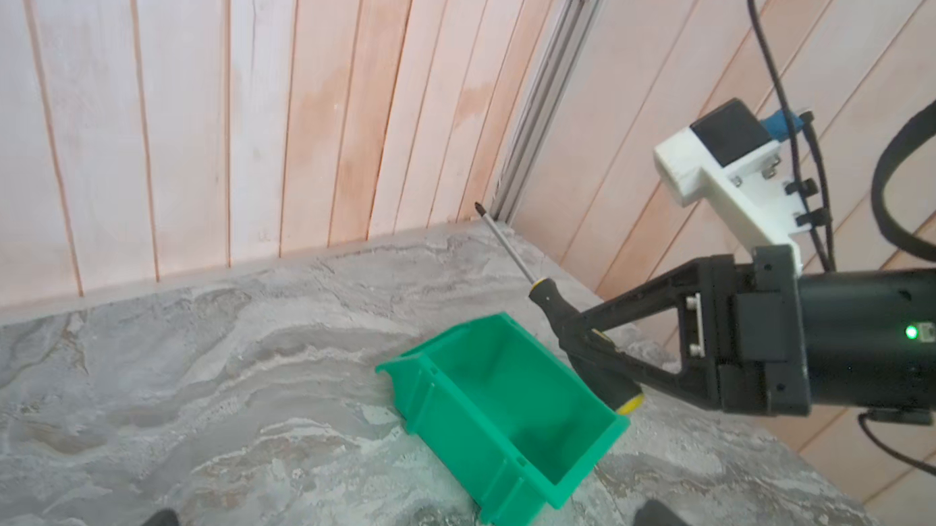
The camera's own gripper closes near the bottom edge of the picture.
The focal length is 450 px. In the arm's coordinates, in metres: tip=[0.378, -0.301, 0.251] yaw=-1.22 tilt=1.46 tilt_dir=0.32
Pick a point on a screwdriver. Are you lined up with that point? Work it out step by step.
Screwdriver: at (551, 302)
Going straight down, the gripper lands: below the picture
Offset right in the picture ≈ 0.093 m
Offset up in the picture ≈ 0.155 m
Picture right, in the arm's axes = (cos(yaw), sin(yaw)) = (cos(-1.22), sin(-1.22)) = (0.344, -0.939)
Picture up, in the arm's axes = (-sin(yaw), cos(yaw)) = (0.939, 0.344)
Move = offset right * picture right + offset up * picture up = 0.093 * (0.344, -0.939) + 0.155 * (0.939, 0.344) = (0.178, -0.034) m
Goal = tip + move = (0.378, -0.301) + (0.178, -0.034) = (0.556, -0.335) m
Length of the move = sqrt(0.178^2 + (-0.034)^2) = 0.181 m
Lined up (within 0.02 m)? 0.181 >= 0.02, so no
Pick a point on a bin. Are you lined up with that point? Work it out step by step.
Bin: at (446, 415)
Going straight down, the gripper lands: below the picture
Offset right in the picture ≈ 0.071 m
Offset up in the picture ≈ 0.185 m
Picture right, in the arm's axes = (cos(yaw), sin(yaw)) = (cos(-1.22), sin(-1.22)) = (0.344, -0.939)
Picture up, in the arm's axes = (-sin(yaw), cos(yaw)) = (0.939, 0.344)
Move = offset right * picture right + offset up * picture up = 0.071 * (0.344, -0.939) + 0.185 * (0.939, 0.344) = (0.198, -0.003) m
Goal = tip + move = (0.378, -0.301) + (0.198, -0.003) = (0.576, -0.304) m
Length of the move = sqrt(0.198^2 + (-0.003)^2) = 0.198 m
Lined up (within 0.02 m)? 0.198 >= 0.02, so no
